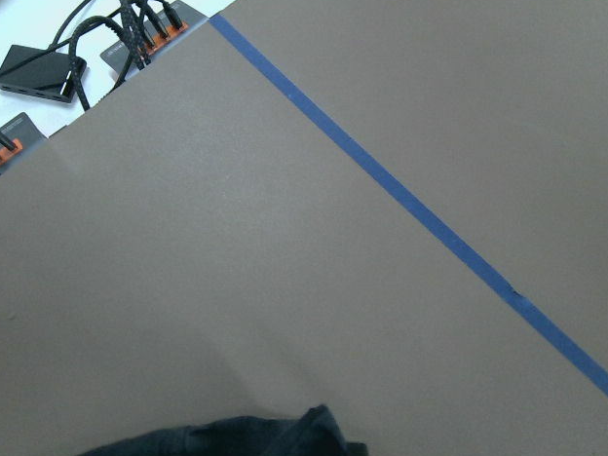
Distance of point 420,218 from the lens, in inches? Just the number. 10.7
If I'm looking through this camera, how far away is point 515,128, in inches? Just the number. 11.5
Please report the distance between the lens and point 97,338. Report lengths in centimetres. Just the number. 24.9
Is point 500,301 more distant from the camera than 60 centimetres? No.
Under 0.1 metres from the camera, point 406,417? No.
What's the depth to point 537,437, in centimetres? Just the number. 23.5
